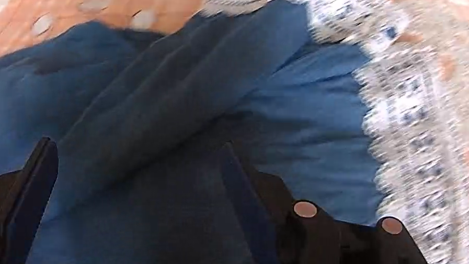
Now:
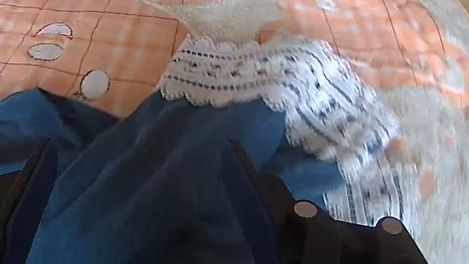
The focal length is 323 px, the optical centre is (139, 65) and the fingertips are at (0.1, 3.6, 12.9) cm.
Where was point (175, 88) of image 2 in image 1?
[213, 9]
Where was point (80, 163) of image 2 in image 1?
[141, 60]
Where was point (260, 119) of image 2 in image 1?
[285, 11]
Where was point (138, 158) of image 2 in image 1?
[189, 52]
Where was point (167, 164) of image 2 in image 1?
[215, 52]
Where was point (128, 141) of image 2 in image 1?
[180, 41]
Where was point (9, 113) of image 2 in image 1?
[70, 42]
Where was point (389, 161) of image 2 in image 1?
[408, 46]
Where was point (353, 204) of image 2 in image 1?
[381, 77]
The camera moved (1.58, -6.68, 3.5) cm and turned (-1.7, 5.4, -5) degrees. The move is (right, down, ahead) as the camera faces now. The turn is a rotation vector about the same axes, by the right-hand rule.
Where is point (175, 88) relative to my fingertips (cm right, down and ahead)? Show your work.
Match in image 1: (213, 9)
Lens distortion: small
With the camera's turn undone = (213, 9) rotated by (1.7, -5.4, 5) degrees = (187, 5)
Shift in y = 5 − 88 = -83 px
Pixels from centre = 5 − 65 = -60 px
Depth = (focal length × move down − pixels from centre × move ahead) ÷ shift = (323 × (-6.68) − (-60) × 3.5) ÷ (-83) = (-2157.64 − (-210)) ÷ (-83) = -1947.64 ÷ (-83) = 23.5 cm
Right of the camera = (x − centre x) × depth ÷ focal length = (175 − 139) × 23.5 ÷ 323 = 2.6 cm
Down from the camera = (y − centre y) × depth ÷ focal length = (88 − 65) × 23.5 ÷ 323 = 1.7 cm
Offset = (right, down, depth) − fingertips = (2.6, 1.7, 23.5) − (0.1, 3.6, 12.9) = (2.5, -1.9, 10.6) cm
If I closed now, would that point be between the fingertips? no
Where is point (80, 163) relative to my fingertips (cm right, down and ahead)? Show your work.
Match in image 1: (141, 60)
Lens distortion: small
With the camera's turn undone = (141, 60) rotated by (1.7, -5.4, 5) degrees = (111, 49)
Shift in y = 49 − 163 = -114 px
Pixels from centre = 49 − 65 = -16 px
Depth = (focal length × move down − pixels from centre × move ahead) ÷ shift = (323 × (-6.68) − (-16) × 3.5) ÷ (-114) = (-2157.64 − (-56)) ÷ (-114) = -2101.64 ÷ (-114) = 18.4 cm
Right of the camera ≈ -3.5 cm
Down from the camera ≈ 5.8 cm
Offset = (right, down, depth) − fingertips = (-3.5, 5.8, 18.4) − (0.1, 3.6, 12.9) = (-3.6, 2.2, 5.5) cm
If I closed now, would that point be between the fingertips? no
